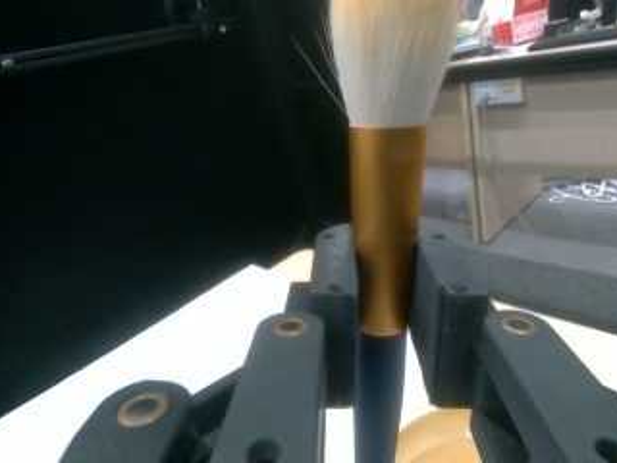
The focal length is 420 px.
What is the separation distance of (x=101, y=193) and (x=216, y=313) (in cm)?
77.4

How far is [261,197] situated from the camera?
1449mm

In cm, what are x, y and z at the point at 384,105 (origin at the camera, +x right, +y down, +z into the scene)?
(1.5, -2.5, 8.1)

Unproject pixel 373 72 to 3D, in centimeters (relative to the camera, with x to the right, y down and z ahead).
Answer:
(1.2, -3.0, 7.9)

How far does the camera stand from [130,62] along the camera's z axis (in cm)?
115.5

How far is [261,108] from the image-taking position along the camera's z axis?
1404 mm

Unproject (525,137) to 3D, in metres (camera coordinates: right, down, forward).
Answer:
(0.750, -0.323, 1.389)

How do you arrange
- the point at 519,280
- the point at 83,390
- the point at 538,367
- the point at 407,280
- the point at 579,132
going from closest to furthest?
the point at 538,367 → the point at 407,280 → the point at 83,390 → the point at 579,132 → the point at 519,280

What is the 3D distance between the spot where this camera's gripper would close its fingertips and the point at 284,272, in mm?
500

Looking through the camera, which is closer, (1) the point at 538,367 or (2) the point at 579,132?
(1) the point at 538,367

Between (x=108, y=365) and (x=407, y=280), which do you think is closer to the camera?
(x=407, y=280)

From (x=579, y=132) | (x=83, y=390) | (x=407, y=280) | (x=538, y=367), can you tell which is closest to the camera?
(x=538, y=367)

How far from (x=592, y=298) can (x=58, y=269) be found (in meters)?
1.551

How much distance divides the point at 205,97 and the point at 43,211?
1.753 ft

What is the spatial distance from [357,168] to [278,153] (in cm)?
139.1

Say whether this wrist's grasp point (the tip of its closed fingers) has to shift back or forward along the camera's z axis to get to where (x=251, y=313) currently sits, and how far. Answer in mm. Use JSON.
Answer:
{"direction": "forward", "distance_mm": 401}

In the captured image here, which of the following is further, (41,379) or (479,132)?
(479,132)

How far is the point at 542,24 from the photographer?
1.475 metres

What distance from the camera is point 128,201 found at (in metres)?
1.186

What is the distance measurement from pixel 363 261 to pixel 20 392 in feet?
4.314

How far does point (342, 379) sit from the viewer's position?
0.079m

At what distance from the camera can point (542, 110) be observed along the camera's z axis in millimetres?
1307

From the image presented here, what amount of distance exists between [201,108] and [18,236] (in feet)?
1.899

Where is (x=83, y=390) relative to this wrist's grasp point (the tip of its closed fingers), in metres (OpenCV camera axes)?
(-0.254, 0.162, 0.349)

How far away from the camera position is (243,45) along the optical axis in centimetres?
133.6

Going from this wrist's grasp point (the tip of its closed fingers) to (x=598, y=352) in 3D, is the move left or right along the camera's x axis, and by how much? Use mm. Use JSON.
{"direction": "right", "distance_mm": 237}

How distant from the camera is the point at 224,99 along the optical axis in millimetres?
1321
